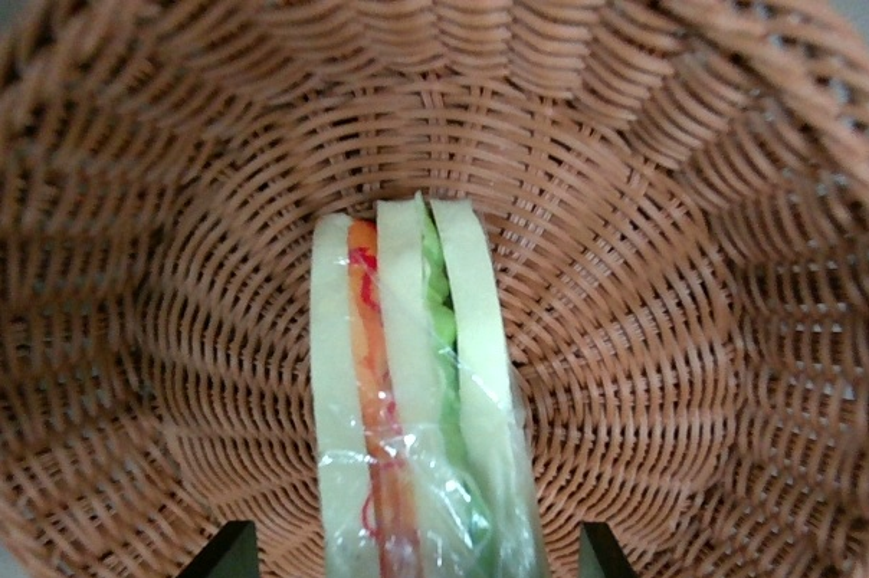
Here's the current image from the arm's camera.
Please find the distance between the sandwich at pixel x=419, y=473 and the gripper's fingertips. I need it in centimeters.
4.2
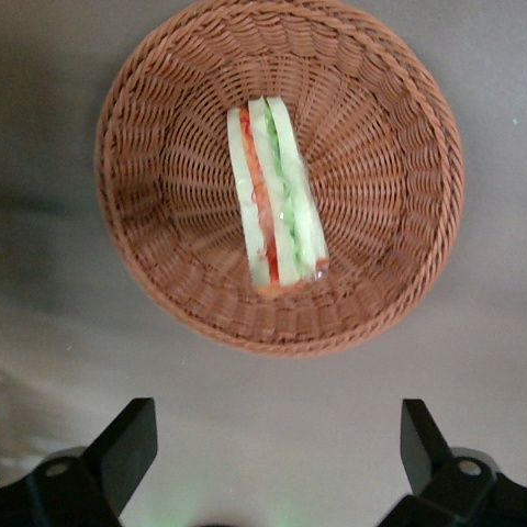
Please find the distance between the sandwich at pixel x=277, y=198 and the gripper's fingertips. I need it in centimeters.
17.0
